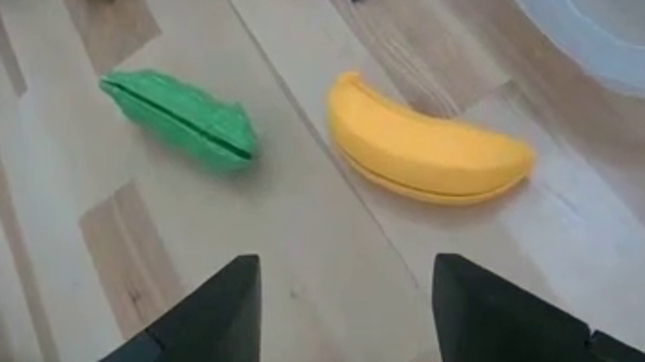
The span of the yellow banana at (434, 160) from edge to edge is 3.4 centimetres.
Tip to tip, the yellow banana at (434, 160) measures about 8.3 centimetres.
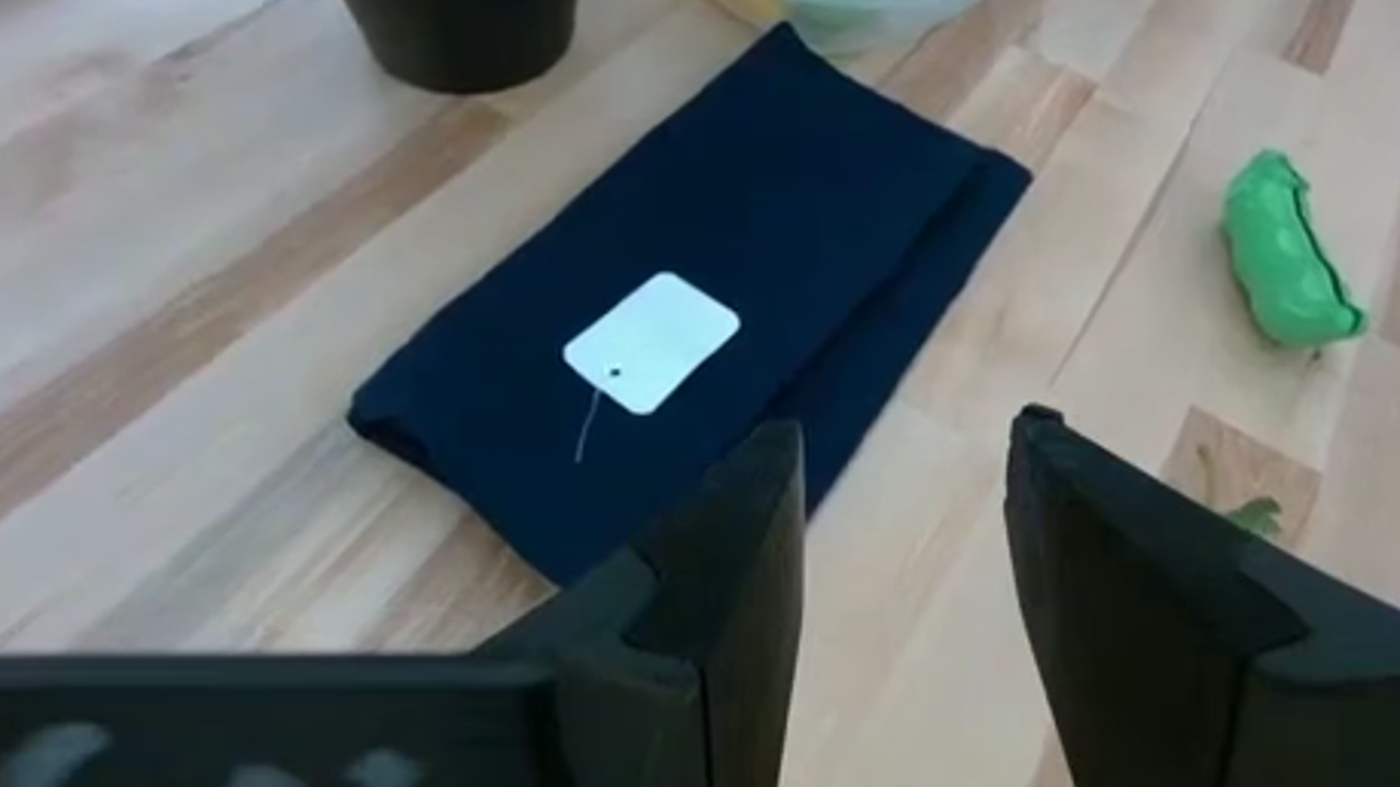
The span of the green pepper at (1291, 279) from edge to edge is 2.9 centimetres.
